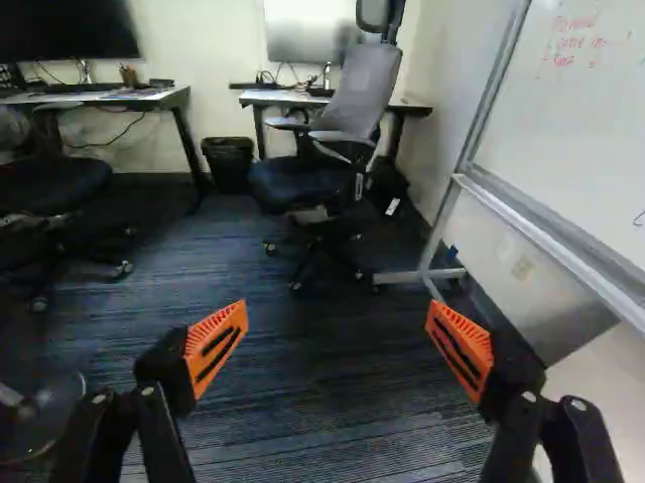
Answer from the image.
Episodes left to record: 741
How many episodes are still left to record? There are 741 episodes left to record.
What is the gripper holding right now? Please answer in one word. Nothing
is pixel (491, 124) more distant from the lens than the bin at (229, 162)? No.
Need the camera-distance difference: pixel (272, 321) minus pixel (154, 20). -0.31 metres.
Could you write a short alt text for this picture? An open robot gripper with orange fingers faces an office with desks, chairs and a whiteboard.
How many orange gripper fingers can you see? Two fingers.
